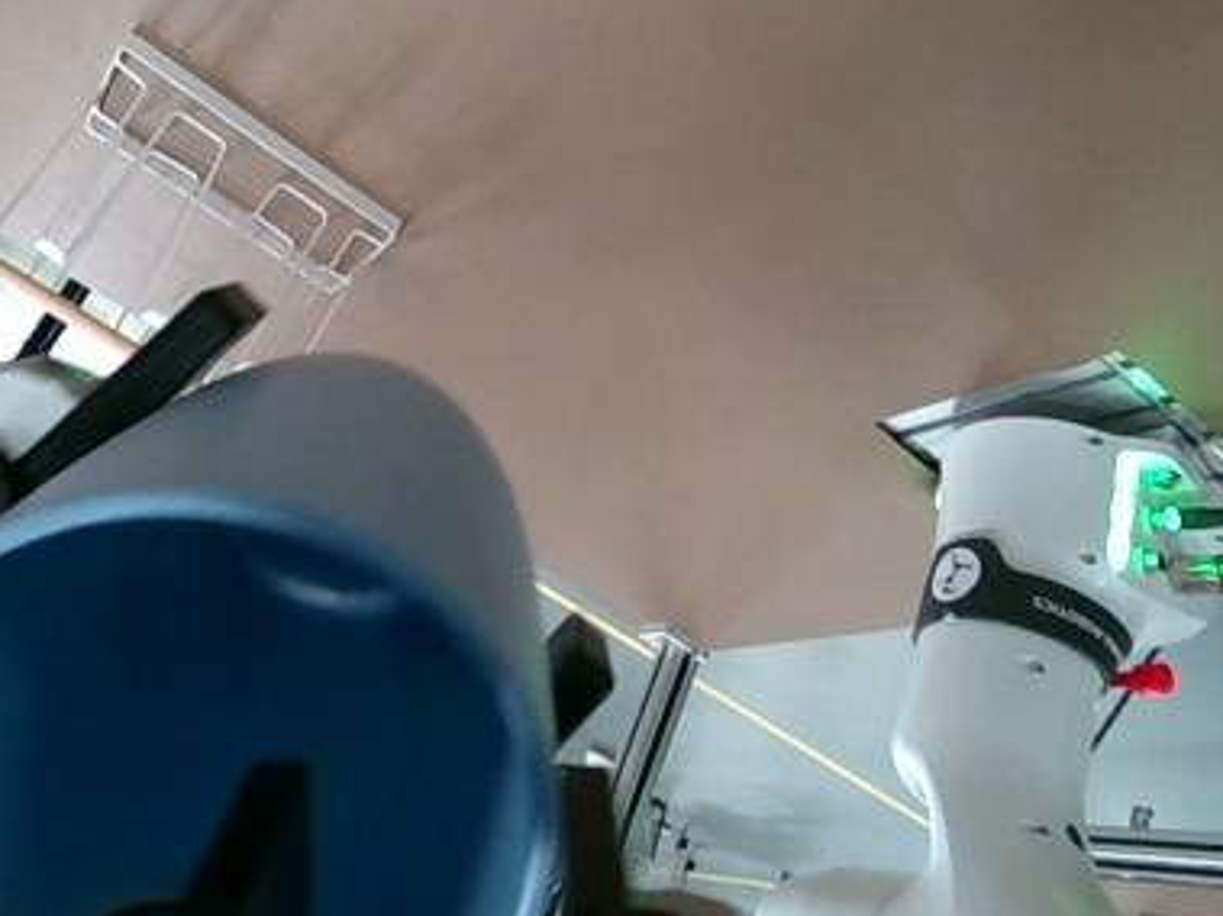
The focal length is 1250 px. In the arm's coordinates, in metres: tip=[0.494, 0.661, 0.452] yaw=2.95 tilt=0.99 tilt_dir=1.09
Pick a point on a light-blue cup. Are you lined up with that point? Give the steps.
Light-blue cup: pixel (285, 572)
Where the gripper would land if lowered vertically: (435, 839)
Offset right in the image: about -0.055 m
Offset up in the image: about -0.056 m (measured parallel to the ground, though from here the point appears above the landing spot)
Image right, in the arm's axes = (cos(yaw), sin(yaw)) = (cos(2.95), sin(2.95)) = (-0.982, 0.190)
Image up, in the arm's axes = (-sin(yaw), cos(yaw)) = (-0.190, -0.982)
Move = offset right * image right + offset up * image up = -0.055 * (-0.982, 0.190) + (-0.056) * (-0.190, -0.982) = (0.065, 0.045) m
Goal = tip + move = (0.494, 0.661) + (0.065, 0.045) = (0.559, 0.706) m
Distance to move = sqrt(0.065^2 + 0.045^2) = 0.079 m
Lined up (within 0.02 m)? 0.079 >= 0.02, so no
